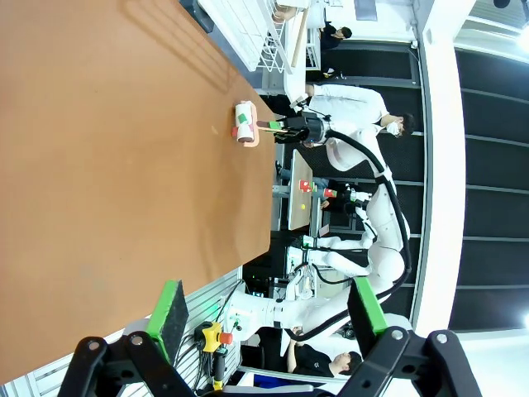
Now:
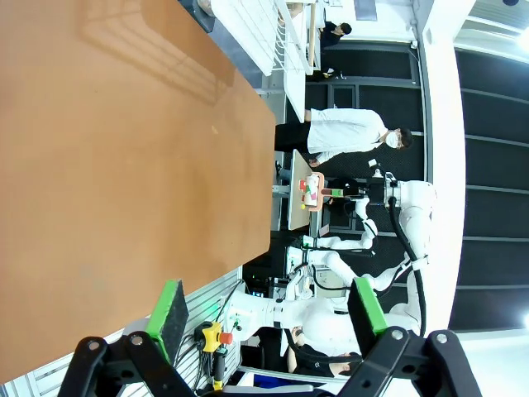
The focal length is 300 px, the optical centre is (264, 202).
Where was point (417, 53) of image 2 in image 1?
[417, 53]
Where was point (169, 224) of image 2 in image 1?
[169, 225]
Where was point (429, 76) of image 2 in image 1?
[429, 75]
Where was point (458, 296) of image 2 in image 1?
[458, 296]
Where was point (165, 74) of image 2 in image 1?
[165, 75]
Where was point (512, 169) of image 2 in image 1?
[513, 169]
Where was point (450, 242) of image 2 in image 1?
[450, 242]
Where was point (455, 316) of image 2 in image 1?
[455, 316]
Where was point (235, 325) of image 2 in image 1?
[236, 325]
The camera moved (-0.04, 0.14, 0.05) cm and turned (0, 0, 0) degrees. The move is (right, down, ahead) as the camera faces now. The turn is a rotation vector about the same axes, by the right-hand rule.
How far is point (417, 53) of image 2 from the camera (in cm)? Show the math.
In image 1: (417, 53)
Lens distortion: too large to triangulate
Depth by eye ~ 300.7 cm
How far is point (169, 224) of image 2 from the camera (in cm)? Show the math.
In image 1: (169, 225)
Lens distortion: small
Corrected for the turn = (169, 225) rotated by (0, 0, 0) degrees = (169, 225)
Disparity in y = 225 - 224 = 1 px, too small to triangulate
Depth by eye ~ 53.7 cm
